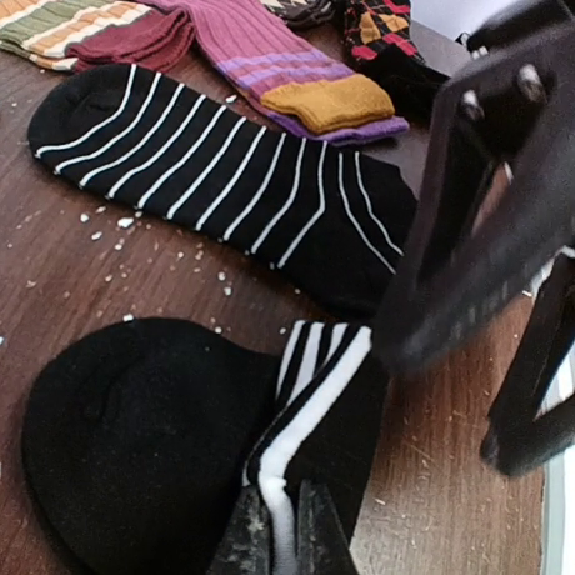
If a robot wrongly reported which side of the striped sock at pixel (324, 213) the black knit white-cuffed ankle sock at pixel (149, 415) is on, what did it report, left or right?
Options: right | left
right
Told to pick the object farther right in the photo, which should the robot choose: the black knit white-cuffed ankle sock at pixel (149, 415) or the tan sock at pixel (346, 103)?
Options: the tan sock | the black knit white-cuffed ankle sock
the tan sock
